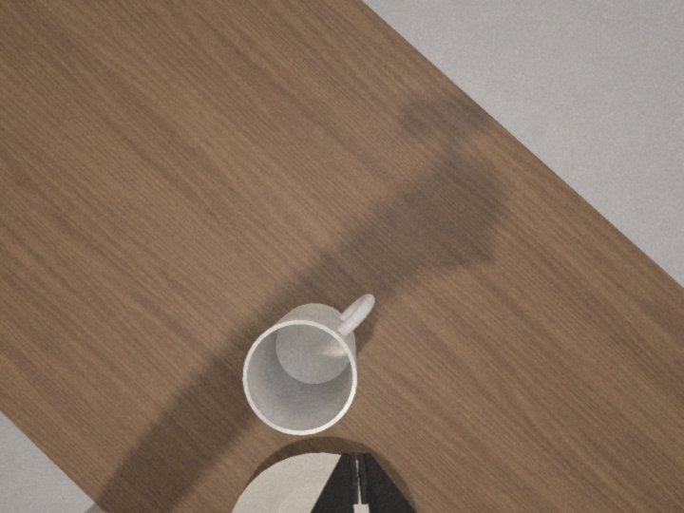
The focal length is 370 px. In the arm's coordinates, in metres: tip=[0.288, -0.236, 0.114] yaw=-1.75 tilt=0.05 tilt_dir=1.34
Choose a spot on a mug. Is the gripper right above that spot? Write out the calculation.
Mug: pixel (305, 368)
Where the gripper would land: (354, 373)
Error right in the image ≈ -0.048 m
Error up in the image ≈ -0.026 m
Image right, in the arm's axes = (cos(yaw), sin(yaw)) = (cos(-1.75), sin(-1.75)) = (-0.178, -0.984)
Image up, in the arm's axes = (-sin(yaw), cos(yaw)) = (0.984, -0.178)
Move = error right × image right + error up × image up = -0.048 × (-0.178, -0.984) + (-0.026) × (0.984, -0.178) = (-0.017, 0.052) m
Goal = tip + move = (0.288, -0.236) + (-0.017, 0.052) = (0.271, -0.184) m
Distance to move = √((-0.017)² + 0.052²) = 0.055 m
Lined up (within 0.02 m)? 0.055 ≥ 0.02, so no
